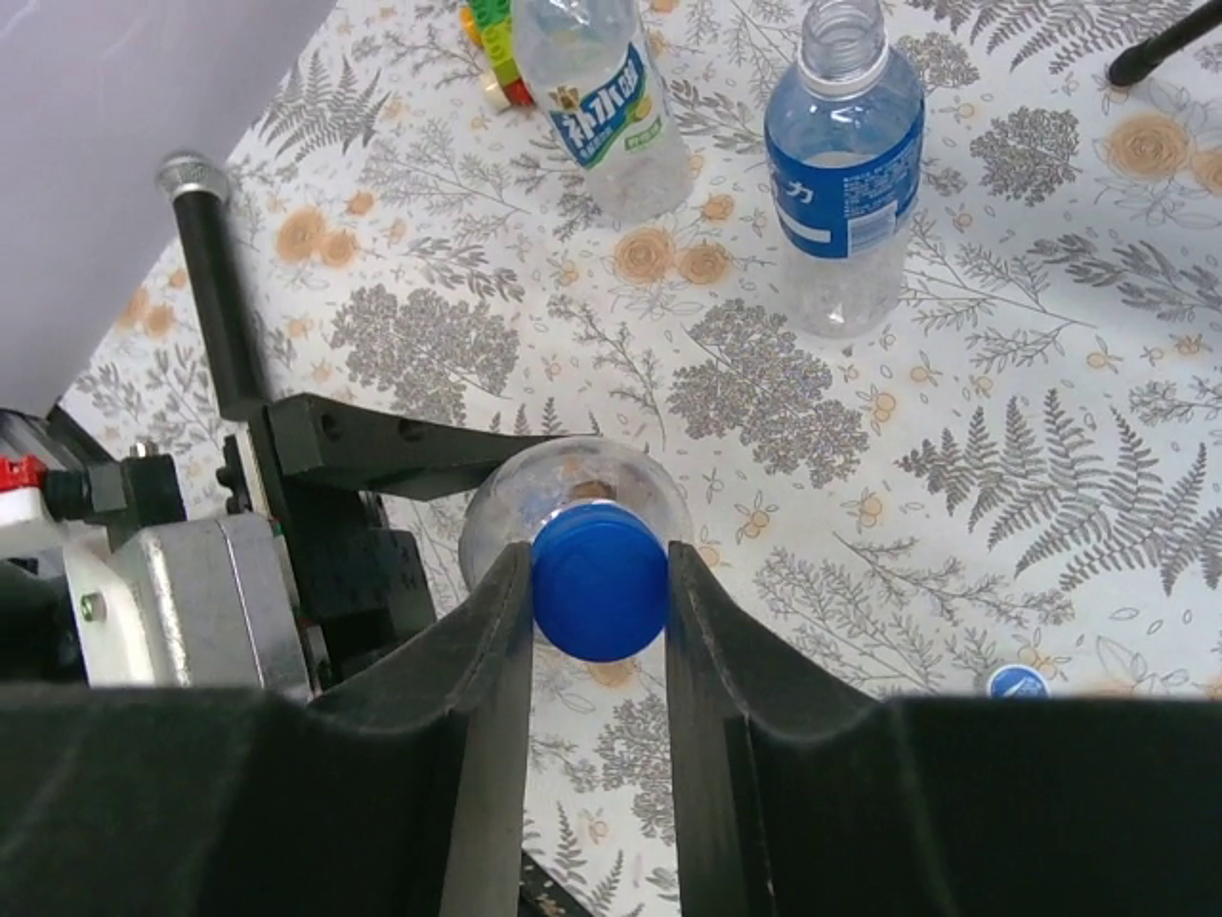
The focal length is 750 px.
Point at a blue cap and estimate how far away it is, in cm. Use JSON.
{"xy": [600, 581], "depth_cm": 14.4}
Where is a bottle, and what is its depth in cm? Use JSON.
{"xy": [846, 109], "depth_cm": 27.4}
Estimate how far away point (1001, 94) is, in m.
0.441
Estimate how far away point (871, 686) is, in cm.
39.0
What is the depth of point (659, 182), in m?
0.453
